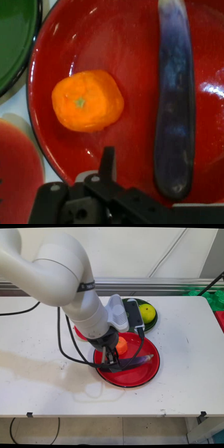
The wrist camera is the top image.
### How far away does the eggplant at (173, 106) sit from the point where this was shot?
27.3 centimetres

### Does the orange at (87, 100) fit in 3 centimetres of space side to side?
no

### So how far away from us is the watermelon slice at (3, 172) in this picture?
29.4 centimetres

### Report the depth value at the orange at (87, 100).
27.9 centimetres

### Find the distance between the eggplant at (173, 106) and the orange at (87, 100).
7.7 centimetres

